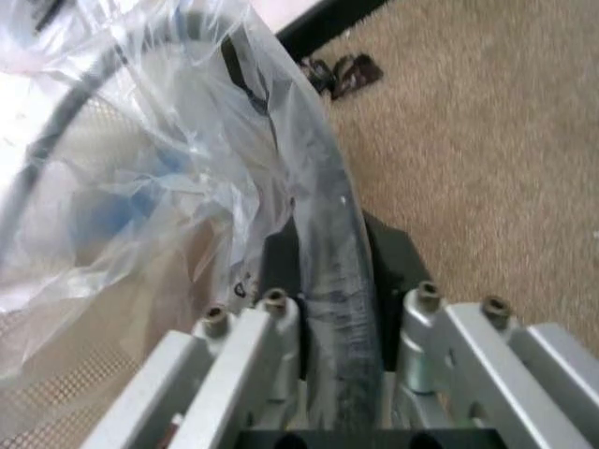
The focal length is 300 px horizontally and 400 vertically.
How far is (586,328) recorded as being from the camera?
0.249 m

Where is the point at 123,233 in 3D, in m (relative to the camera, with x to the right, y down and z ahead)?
(-0.102, 0.003, 0.177)

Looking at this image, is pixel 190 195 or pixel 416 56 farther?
pixel 416 56

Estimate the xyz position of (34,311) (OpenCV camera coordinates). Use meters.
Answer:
(-0.147, 0.035, 0.167)

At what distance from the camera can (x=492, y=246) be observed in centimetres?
29.4

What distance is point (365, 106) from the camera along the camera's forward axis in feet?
1.285

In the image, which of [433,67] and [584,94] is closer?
[584,94]

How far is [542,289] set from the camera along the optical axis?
268mm

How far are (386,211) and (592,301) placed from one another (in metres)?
0.186

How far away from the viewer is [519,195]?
11.69 inches

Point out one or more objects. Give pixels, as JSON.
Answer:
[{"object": "bag film", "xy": [139, 186]}]

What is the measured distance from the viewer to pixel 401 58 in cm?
38.4

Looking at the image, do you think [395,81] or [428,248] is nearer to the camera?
[428,248]

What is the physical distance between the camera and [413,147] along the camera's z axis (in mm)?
354

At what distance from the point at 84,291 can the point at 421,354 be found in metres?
0.182

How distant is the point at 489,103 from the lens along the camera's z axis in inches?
12.97

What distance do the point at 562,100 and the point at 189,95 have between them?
0.358m

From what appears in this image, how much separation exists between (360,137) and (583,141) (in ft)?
0.716
